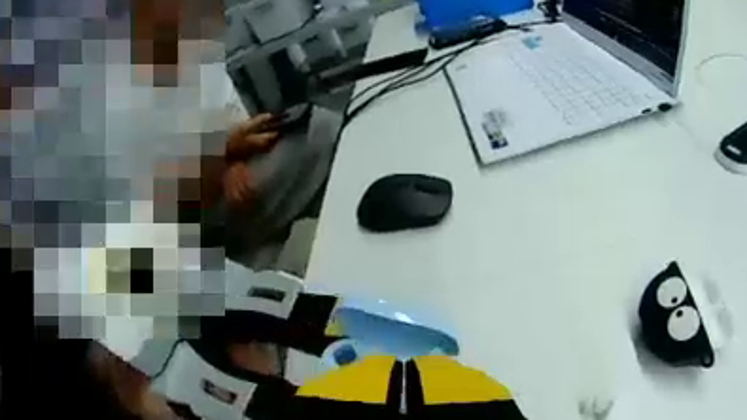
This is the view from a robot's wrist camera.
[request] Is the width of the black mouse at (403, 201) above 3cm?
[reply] yes
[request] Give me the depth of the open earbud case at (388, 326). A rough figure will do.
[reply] roughly 13cm
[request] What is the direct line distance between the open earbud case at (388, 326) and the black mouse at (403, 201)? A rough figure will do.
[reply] roughly 25cm
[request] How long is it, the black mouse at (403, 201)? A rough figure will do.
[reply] roughly 9cm
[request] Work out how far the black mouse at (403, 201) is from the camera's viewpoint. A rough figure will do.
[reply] roughly 38cm
